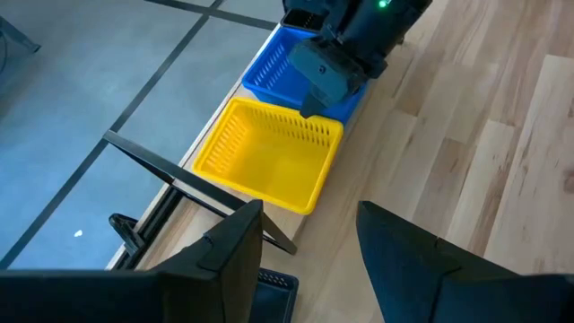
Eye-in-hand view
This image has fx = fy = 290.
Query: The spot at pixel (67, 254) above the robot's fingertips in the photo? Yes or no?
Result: No.
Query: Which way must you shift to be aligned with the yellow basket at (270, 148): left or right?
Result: Hmm, left.
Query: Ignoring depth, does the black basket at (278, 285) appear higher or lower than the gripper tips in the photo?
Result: In the photo, the black basket at (278, 285) appears lower than the gripper tips.
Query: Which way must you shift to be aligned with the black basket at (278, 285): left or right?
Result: Hmm, left.
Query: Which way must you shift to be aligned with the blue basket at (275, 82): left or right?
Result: Hmm, left.
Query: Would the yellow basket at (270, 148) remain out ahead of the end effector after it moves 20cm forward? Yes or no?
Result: yes
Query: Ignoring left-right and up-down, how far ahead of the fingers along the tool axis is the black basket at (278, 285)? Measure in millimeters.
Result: Around 198mm forward.
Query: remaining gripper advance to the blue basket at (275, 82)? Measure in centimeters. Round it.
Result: Approx. 38cm.
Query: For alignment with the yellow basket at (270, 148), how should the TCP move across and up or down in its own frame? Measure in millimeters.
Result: The gripper should go 38mm left and 68mm down.
